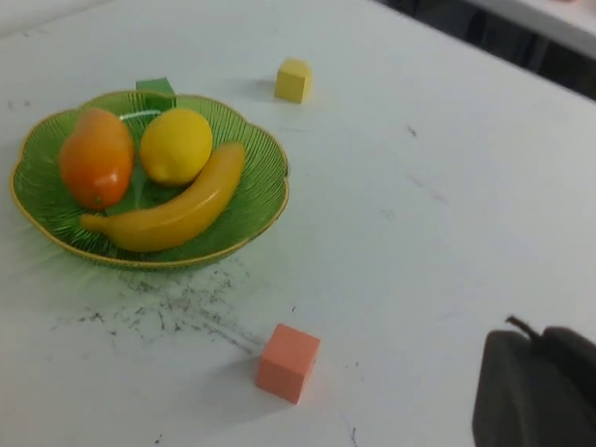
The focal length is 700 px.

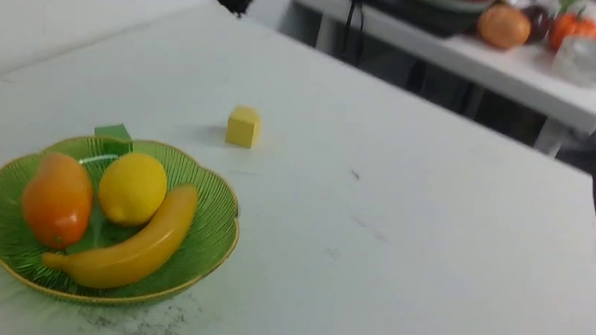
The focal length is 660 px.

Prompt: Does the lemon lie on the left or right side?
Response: Left

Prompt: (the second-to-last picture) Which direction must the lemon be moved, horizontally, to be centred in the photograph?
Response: Right

